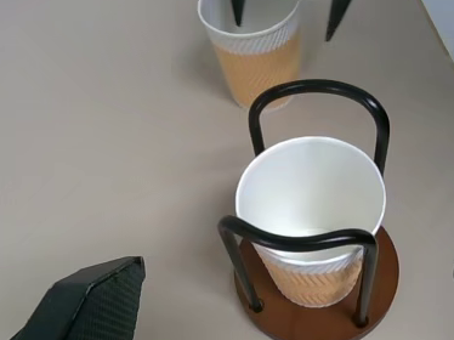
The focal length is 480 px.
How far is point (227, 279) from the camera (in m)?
0.322
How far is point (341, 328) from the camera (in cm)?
29.1
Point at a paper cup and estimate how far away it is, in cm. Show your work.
Location: (257, 51)
Endpoints: (215, 48), (297, 14)
Size in the image = sqrt((297 - 215)**2 + (48 - 14)**2) = 89 px
Real size ~ 5.8 cm
Distance from the camera = focal length * real size / size in the image = 480 * 5.8 / 89 = 31.3 cm
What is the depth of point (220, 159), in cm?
36.3
